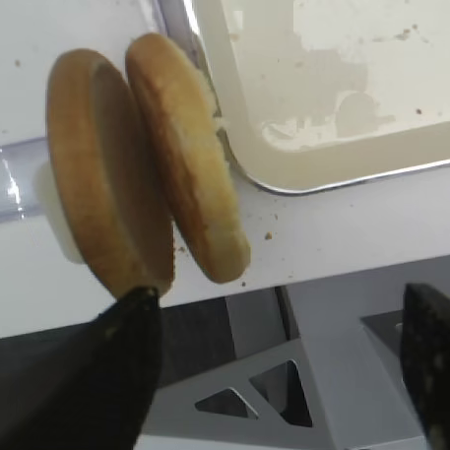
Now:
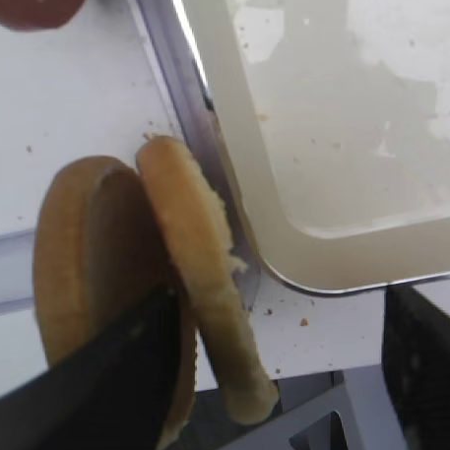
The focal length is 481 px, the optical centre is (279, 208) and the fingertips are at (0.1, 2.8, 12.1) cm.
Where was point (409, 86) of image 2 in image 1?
[360, 11]
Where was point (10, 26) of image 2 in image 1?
out of view
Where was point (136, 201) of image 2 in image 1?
[123, 100]
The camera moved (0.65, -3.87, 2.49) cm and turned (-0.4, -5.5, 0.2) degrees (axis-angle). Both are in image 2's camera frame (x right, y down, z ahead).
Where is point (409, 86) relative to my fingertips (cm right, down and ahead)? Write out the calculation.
Match in image 1: (360, 11)
Lens distortion: small
With the camera's turn undone = (360, 11) rotated by (0.4, 5.5, -0.2) degrees = (408, 2)
Disparity in y = 2 - 86 = -84 px
Pixels from centre = 2 - 208 = -206 px
Depth = (focal length * move down - pixels from centre * move ahead) / disparity = (481 * (-3.87) - (-206) * 2.49) / (-84) = (-1861.47 - (-512.94)) / (-84) = -1348.53 / (-84) = 16.1 cm
Right of the camera = (x - centre x) * depth / focal length = (409 - 279) * 16.1 / 481 = 4.4 cm
Down from the camera = (y - centre y) * depth / focal length = (86 - 208) * 16.1 / 481 = -4.1 cm
From the fingertips = (right, down, depth) - fingertips = (4.4, -4.1, 16.1) - (0.1, 2.8, 12.1) = (4.3, -6.9, 4.0) cm
Would closing now pinch that exact spot? no
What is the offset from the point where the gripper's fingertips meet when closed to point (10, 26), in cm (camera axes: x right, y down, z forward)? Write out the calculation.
Match in image 1: out of view, so can't triangulate
Estimated depth: about 11.9 cm
Right of the camera = (x - centre x) * depth / focal length = (10 - 279) * 11.9 / 481 = -6.7 cm
Down from the camera = (y - centre y) * depth / focal length = (26 - 208) * 11.9 / 481 = -4.5 cm
From the fingertips = (right, down, depth) - fingertips = (-6.7, -4.5, 11.9) - (0.1, 2.8, 12.1) = (-6.8, -7.3, -0.2) cm
Would closing now pinch that exact spot? no
